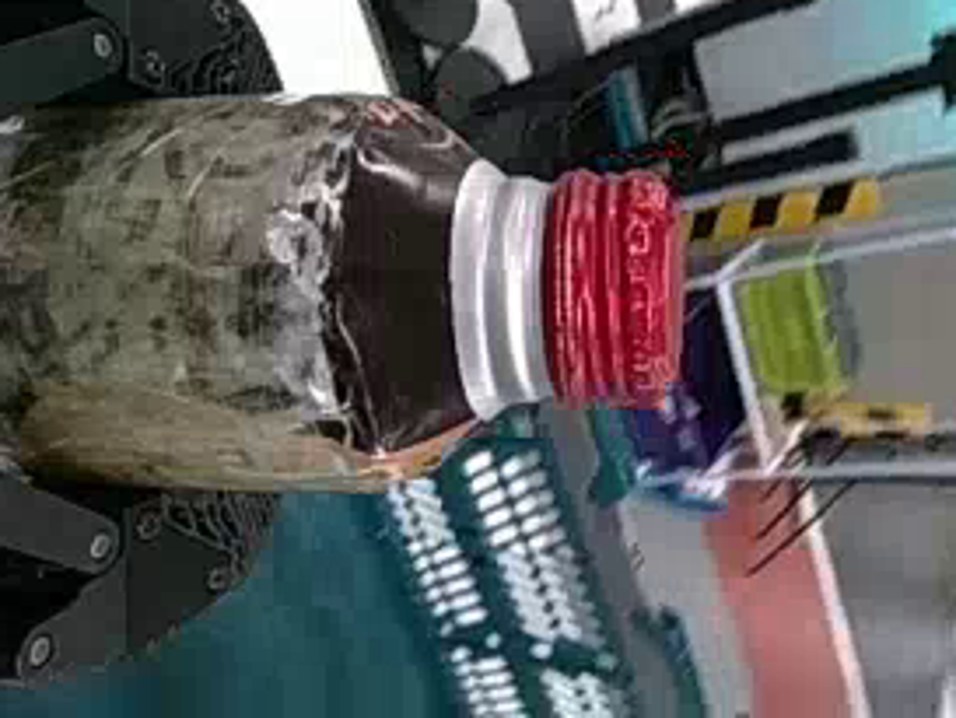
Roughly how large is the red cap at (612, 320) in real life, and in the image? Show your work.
Real span ≈ 3.9 cm
Edge pixels: (612, 180), (612, 404)
Span in pixels = 404 − 180 = 224 px
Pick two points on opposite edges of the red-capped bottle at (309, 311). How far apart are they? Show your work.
Real span ≈ 6.5 cm
Edge pixels: (309, 99), (309, 485)
Span in pixels = 485 − 99 = 386 px
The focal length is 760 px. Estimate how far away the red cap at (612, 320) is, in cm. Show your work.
Depth = focal length × real span ÷ span in pixels = 760 × 3.9 ÷ 224 = 13.2 cm
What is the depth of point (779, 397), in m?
2.031
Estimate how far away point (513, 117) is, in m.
2.004
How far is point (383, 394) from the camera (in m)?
0.120
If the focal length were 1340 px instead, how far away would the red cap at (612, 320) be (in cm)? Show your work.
Depth = focal length × real span ÷ span in pixels = 1340 × 3.9 ÷ 224 = 23.3 cm
